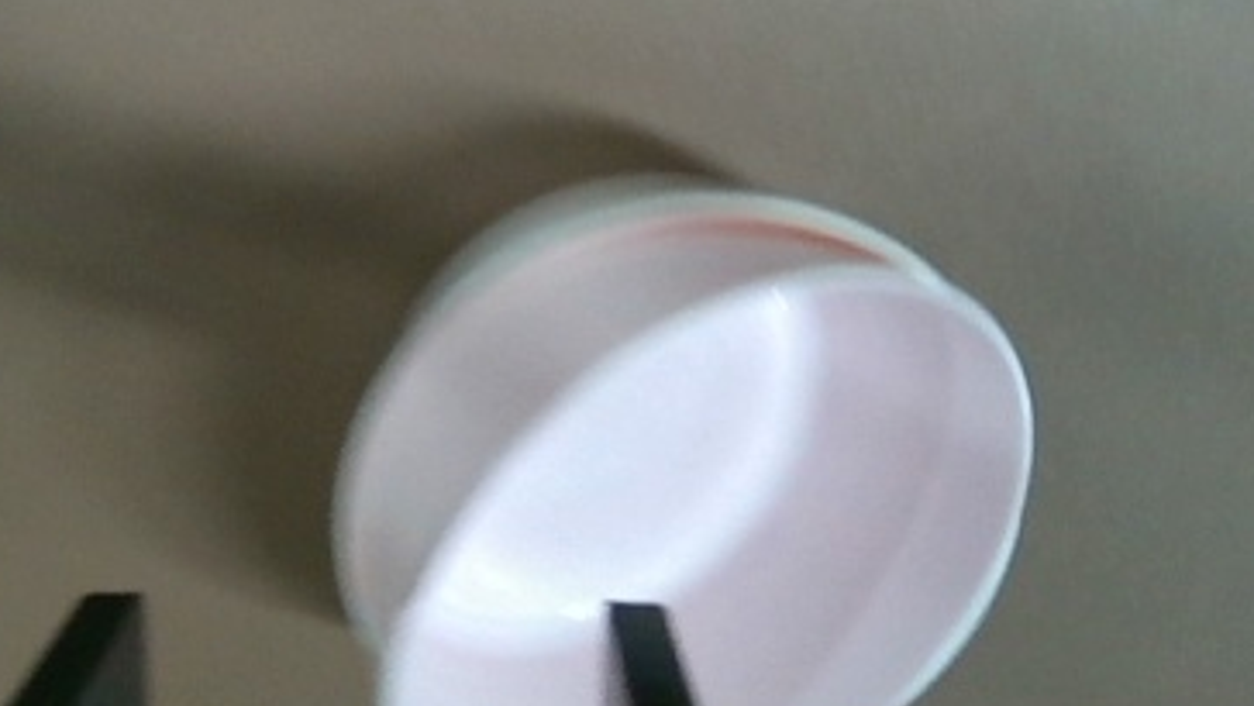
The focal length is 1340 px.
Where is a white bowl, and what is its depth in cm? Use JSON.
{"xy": [707, 404], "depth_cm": 24.5}
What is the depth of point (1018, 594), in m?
0.285
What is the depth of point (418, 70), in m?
0.239
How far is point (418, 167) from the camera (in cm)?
24.4
